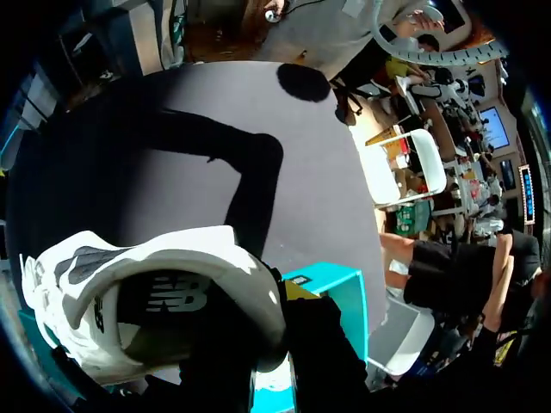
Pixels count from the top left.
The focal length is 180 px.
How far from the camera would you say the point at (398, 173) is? 140.5 cm
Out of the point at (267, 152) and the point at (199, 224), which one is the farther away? the point at (267, 152)
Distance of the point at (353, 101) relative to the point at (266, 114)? 177.0 cm
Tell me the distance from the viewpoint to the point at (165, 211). 34.2 cm
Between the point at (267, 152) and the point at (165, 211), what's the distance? 27.2 cm
